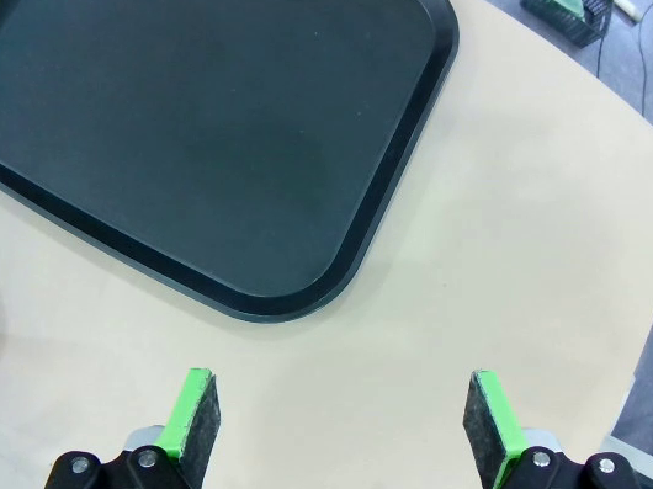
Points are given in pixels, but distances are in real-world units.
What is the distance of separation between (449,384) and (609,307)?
144mm

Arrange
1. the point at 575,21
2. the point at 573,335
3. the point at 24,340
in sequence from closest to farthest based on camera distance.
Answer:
the point at 24,340
the point at 573,335
the point at 575,21

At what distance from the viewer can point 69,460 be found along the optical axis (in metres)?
0.085

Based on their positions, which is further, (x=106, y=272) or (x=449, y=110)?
(x=449, y=110)

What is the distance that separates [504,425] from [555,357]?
235mm

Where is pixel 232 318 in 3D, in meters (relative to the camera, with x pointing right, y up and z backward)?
(-0.058, -0.045, -0.265)

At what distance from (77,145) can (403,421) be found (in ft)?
0.925

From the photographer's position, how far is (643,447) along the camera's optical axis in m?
1.159

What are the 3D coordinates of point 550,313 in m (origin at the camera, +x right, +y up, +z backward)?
(0.159, -0.049, -0.286)

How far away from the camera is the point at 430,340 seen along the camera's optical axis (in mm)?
277

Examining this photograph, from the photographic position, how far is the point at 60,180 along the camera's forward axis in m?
0.255

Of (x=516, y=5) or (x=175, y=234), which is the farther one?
(x=516, y=5)

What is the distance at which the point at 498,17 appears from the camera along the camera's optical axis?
0.290 metres

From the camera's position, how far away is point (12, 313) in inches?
9.85

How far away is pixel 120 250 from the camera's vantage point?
250 millimetres

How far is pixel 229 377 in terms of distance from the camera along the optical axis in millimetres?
264

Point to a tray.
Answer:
[233,141]

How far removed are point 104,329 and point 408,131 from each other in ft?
0.765
